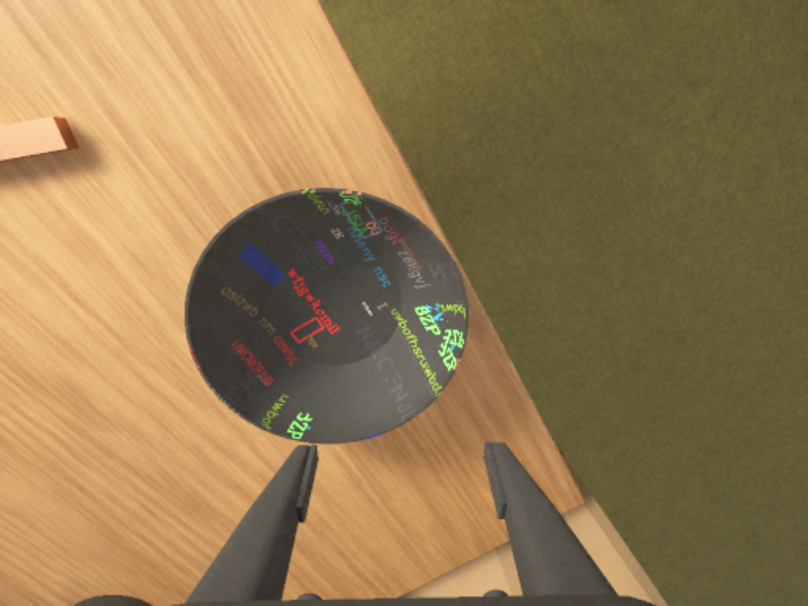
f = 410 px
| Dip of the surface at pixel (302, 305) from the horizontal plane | 0° |
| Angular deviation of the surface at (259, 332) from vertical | 55° |
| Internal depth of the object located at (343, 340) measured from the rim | 4.2cm |
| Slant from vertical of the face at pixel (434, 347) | 41° |
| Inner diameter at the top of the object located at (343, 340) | 16.6cm |
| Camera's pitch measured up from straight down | 22° |
